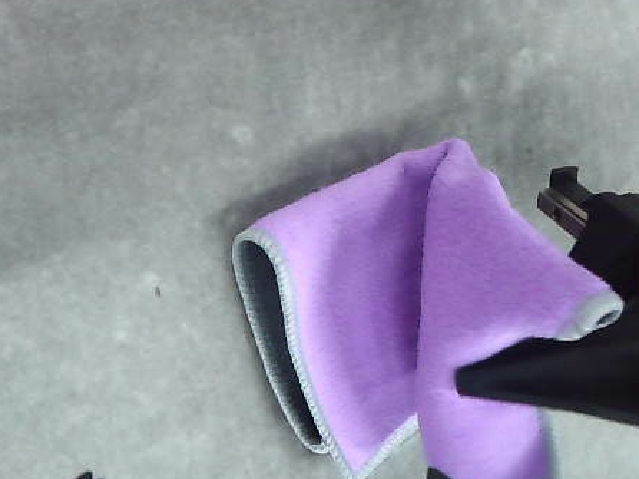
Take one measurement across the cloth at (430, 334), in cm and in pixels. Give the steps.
Real span ≈ 12.3 cm
Edge pixels: (281, 403), (580, 267)
Span in pixels = √((580 − 281)² + (403 − 267)²) = 328 px
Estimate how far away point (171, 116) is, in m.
0.241
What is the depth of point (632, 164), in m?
0.392
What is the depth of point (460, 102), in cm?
31.5
